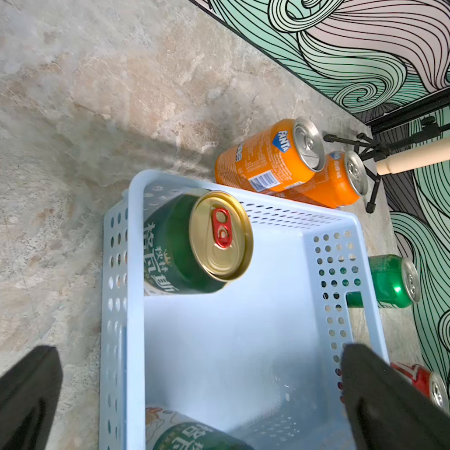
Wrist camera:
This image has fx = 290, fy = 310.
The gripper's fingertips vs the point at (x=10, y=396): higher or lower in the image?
higher
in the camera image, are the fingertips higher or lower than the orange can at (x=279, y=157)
lower
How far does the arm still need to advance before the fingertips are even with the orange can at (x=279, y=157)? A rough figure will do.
roughly 0.21 metres
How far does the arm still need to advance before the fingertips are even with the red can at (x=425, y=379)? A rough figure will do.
roughly 0.16 metres
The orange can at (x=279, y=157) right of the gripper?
yes
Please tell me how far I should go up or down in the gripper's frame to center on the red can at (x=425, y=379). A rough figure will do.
down 0.26 metres
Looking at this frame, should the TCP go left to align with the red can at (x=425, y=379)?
no
